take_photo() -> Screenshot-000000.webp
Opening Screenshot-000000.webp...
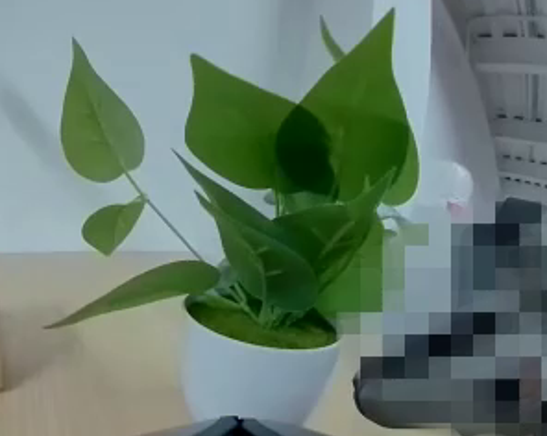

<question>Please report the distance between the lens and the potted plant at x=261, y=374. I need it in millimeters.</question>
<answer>113</answer>
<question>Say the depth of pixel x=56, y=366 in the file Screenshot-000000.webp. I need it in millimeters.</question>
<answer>156</answer>
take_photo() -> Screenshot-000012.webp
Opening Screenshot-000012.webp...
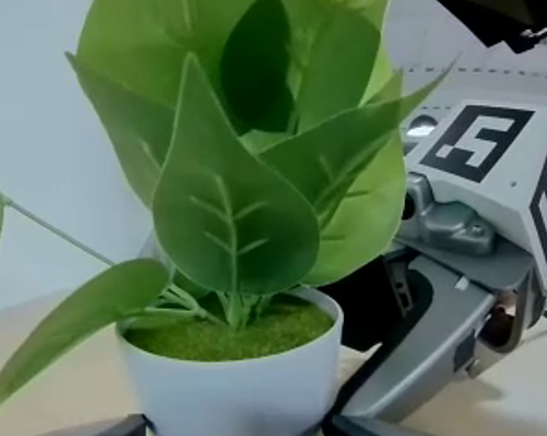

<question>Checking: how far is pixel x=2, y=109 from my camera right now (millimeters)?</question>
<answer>400</answer>
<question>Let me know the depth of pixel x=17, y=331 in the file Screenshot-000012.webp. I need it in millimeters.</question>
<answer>271</answer>
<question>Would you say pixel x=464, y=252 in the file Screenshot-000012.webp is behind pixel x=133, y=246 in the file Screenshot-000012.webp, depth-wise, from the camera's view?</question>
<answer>no</answer>
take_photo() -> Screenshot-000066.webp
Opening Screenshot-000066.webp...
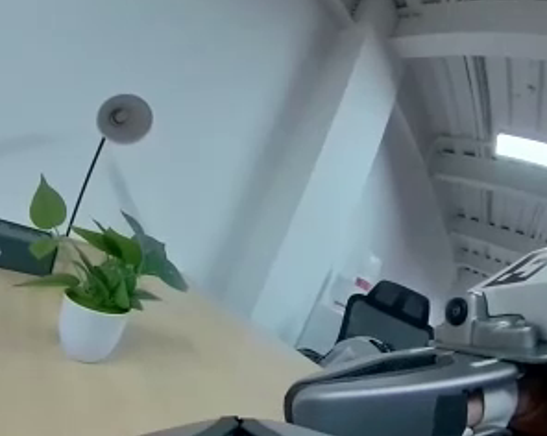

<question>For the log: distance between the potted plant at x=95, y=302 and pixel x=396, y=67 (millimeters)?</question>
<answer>2309</answer>
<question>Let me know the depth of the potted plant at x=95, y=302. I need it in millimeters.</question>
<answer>308</answer>
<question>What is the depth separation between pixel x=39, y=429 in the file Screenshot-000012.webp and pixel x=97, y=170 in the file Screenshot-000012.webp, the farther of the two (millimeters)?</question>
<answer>500</answer>
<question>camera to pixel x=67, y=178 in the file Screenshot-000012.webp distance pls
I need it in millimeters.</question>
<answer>531</answer>
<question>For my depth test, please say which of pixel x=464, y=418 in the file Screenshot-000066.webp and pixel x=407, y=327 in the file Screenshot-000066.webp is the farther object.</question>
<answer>pixel x=407, y=327 in the file Screenshot-000066.webp</answer>
